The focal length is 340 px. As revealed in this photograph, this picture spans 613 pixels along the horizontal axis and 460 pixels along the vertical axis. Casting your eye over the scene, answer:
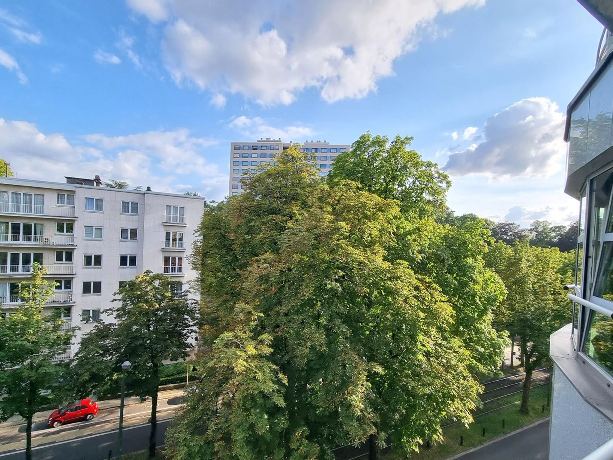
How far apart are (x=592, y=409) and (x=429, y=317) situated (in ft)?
18.6

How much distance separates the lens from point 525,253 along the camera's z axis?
22412 millimetres

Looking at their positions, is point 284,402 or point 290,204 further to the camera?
point 290,204

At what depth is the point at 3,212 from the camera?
71.5 feet

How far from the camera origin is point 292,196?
13.5 m

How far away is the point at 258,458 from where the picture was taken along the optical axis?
8.93m

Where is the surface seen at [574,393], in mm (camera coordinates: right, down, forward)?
(3775, 2300, 4709)

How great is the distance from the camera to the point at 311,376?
9.03 m

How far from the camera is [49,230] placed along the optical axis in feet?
76.0

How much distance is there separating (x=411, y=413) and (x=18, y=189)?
87.1 ft

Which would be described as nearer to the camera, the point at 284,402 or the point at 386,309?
the point at 284,402

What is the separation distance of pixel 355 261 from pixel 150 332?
30.7ft

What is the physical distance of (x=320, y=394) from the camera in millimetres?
8283

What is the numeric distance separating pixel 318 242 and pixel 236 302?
396 centimetres

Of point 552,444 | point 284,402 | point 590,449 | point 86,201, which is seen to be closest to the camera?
point 590,449

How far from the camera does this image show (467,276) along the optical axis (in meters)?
12.8

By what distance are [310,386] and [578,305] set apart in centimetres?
624

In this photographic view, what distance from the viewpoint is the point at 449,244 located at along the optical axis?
1353cm

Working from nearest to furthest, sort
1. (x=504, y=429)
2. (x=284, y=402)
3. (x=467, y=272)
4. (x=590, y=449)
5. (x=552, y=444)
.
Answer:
(x=590, y=449) → (x=552, y=444) → (x=284, y=402) → (x=467, y=272) → (x=504, y=429)

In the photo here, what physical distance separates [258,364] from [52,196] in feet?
75.1

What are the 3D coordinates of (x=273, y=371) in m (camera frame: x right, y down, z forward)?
(-0.86, 3.73, 8.78)

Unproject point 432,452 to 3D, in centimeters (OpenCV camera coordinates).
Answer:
(571, 1007, 1495)

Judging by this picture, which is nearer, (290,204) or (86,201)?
(290,204)
